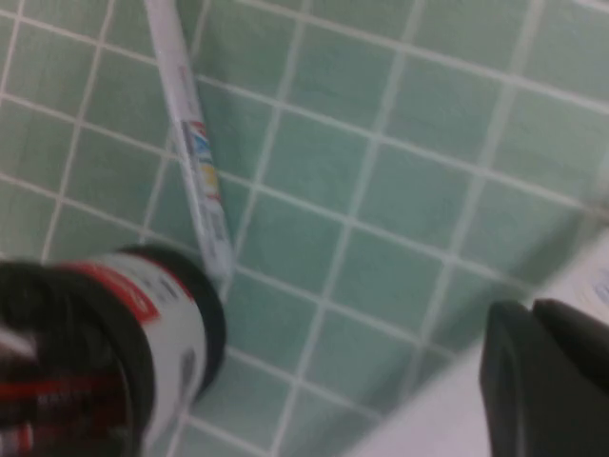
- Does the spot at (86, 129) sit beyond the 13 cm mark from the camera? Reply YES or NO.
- YES.
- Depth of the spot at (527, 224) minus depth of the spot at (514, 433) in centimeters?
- 15.9 cm.
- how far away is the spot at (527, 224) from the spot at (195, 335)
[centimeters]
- 15.2 cm.
